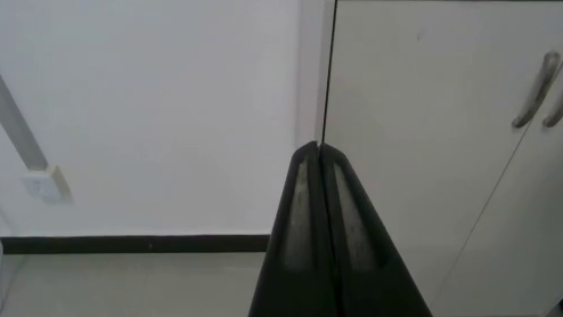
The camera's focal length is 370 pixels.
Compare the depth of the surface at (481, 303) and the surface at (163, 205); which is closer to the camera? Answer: the surface at (481, 303)
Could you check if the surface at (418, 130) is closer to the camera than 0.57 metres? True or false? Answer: true
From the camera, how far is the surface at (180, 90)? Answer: 0.642 metres
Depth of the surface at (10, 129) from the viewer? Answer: 0.659 metres
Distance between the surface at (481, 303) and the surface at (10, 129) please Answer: 0.912 metres
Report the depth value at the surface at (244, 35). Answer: 0.591 metres
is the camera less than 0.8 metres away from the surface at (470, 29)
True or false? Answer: true
